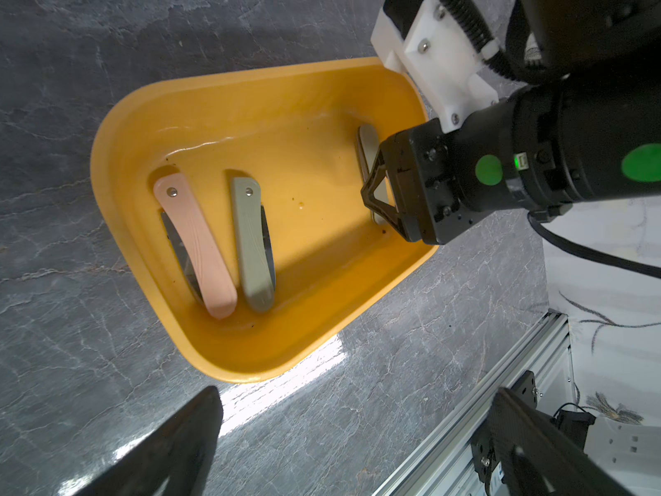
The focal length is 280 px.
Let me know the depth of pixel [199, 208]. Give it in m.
0.20
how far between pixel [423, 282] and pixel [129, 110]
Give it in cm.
32
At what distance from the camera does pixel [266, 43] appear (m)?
0.24
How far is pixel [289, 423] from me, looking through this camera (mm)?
251
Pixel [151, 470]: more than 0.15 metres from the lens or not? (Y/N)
N
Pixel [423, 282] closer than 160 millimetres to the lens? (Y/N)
N
